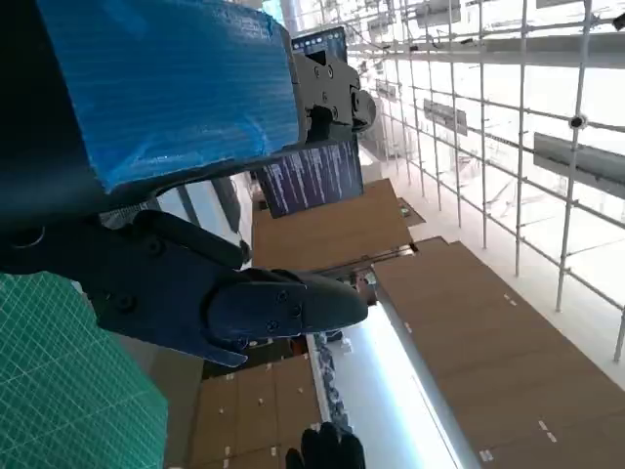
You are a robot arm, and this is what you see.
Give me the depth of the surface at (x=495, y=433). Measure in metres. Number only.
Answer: 1.91
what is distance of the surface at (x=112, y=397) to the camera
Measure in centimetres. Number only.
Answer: 44
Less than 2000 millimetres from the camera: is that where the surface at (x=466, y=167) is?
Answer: no
